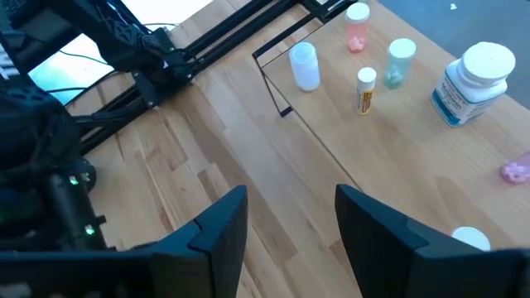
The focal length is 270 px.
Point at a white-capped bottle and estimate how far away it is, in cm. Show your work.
Location: (472, 85)
Edge pixels: (454, 62), (493, 101)
Span in the image = sqrt((493 - 454)^2 + (101 - 62)^2) = 55 px
Physical span ≈ 5.2 cm
Depth = focal length * physical span / span in the image = 270 * 5.2 / 55 = 25.5 cm
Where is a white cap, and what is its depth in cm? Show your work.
Location: (358, 12)
Edge pixels: (346, 13), (369, 13)
Span in the image = 369 - 346 = 23 px
Physical span ≈ 2.7 cm
Depth = focal length * physical span / span in the image = 270 * 2.7 / 23 = 31.7 cm
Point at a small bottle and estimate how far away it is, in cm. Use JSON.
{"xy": [402, 49], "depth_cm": 28.6}
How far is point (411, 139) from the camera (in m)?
0.31
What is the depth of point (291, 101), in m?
0.37
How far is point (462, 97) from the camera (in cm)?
26.2
